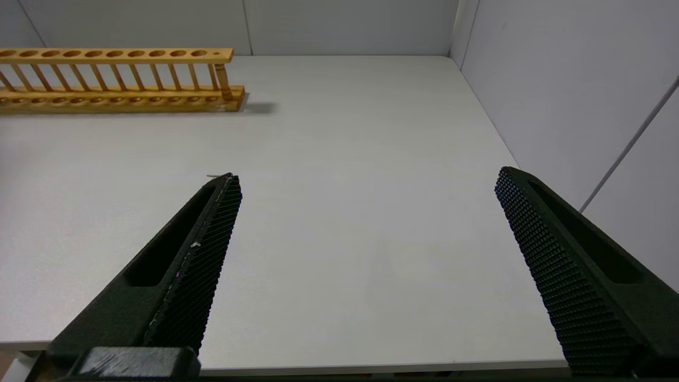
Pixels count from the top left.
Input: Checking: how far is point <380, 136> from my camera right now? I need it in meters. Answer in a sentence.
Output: The depth of point <380, 136> is 0.529m.
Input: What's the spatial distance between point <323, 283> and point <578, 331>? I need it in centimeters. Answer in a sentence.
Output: From point <323, 283> to point <578, 331> it is 24.1cm.
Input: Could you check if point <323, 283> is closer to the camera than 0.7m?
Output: Yes
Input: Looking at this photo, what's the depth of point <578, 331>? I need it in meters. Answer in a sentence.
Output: From the lens, point <578, 331> is about 0.081m away.
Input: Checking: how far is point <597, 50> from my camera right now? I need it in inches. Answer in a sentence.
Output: From where the picture was taken, point <597, 50> is about 14.0in away.
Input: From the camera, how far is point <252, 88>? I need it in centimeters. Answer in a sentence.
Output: Point <252, 88> appears at a camera distance of 63.8cm.
